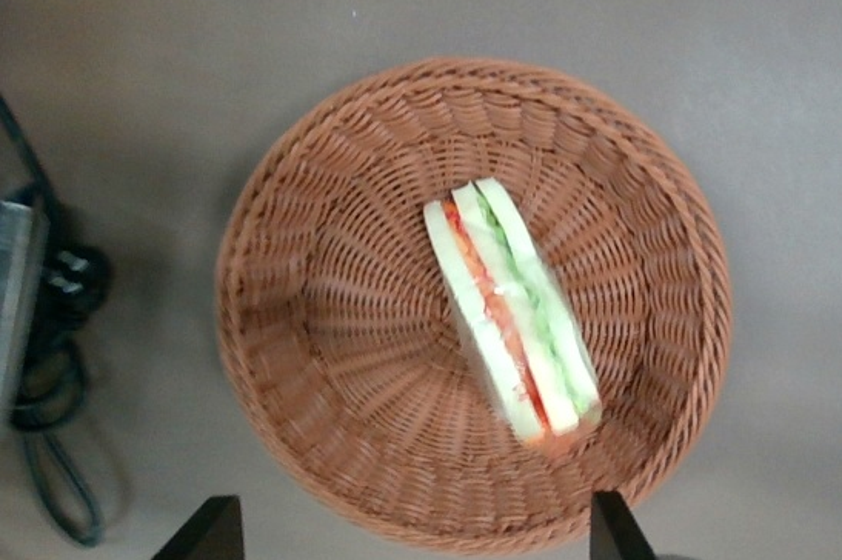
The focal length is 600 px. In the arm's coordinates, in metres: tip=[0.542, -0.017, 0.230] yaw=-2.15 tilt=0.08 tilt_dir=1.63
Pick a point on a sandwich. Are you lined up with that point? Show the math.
Sandwich: at (517, 322)
Spot straight below the gripper: (484, 362)
Gap right in the picture ≈ 0.016 m
Gap up in the picture ≈ 0.018 m
Picture right, in the arm's axes = (cos(yaw), sin(yaw)) = (cos(-2.15), sin(-2.15)) = (-0.547, -0.837)
Picture up, in the arm's axes = (-sin(yaw), cos(yaw)) = (0.837, -0.547)
Move = gap right * picture right + gap up * picture up = 0.016 * (-0.547, -0.837) + 0.018 * (0.837, -0.547) = (0.006, -0.023) m
New position = tip + move = (0.542, -0.017) + (0.006, -0.023) = (0.548, -0.040) m
Distance to move = sqrt(0.006^2 + (-0.023)^2) = 0.024 m
Lined up (within 0.02 m)? 0.024 >= 0.02, so no
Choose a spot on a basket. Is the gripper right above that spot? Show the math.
Basket: at (357, 391)
Spot straight below the gripper: (484, 362)
Gap right in the picture ≈ -0.092 m
Gap up in the picture ≈ -0.054 m
Picture right, in the arm's axes = (cos(yaw), sin(yaw)) = (cos(-2.15), sin(-2.15)) = (-0.547, -0.837)
Picture up, in the arm's axes = (-sin(yaw), cos(yaw)) = (0.837, -0.547)
Move = gap right * picture right + gap up * picture up = -0.092 * (-0.547, -0.837) + (-0.054) * (0.837, -0.547) = (0.005, 0.107) m
New position = tip + move = (0.542, -0.017) + (0.005, 0.107) = (0.547, 0.090) m
Distance to move = sqrt(0.005^2 + 0.107^2) = 0.107 m
Lined up (within 0.02 m)? 0.107 >= 0.02, so no
